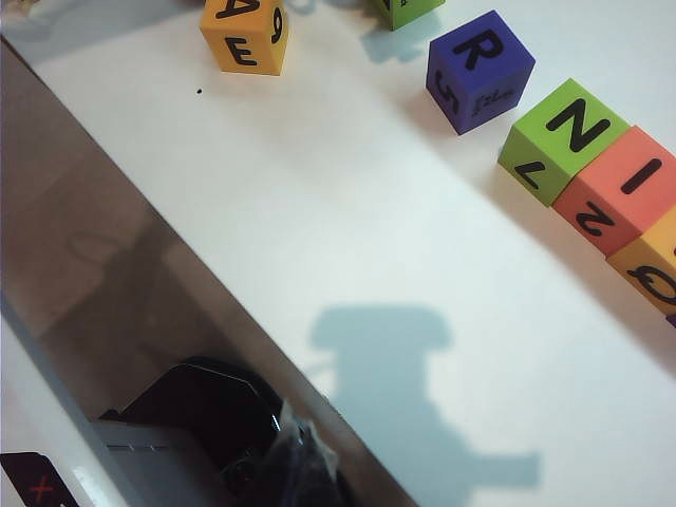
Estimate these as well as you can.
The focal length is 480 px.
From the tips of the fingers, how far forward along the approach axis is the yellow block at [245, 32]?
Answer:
324 mm.
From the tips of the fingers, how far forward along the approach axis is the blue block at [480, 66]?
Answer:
278 mm.
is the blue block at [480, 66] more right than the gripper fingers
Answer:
Yes.
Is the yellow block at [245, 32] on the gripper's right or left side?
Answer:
Left.
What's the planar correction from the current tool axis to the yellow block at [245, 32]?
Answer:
70 mm to the left, then 34 mm up.
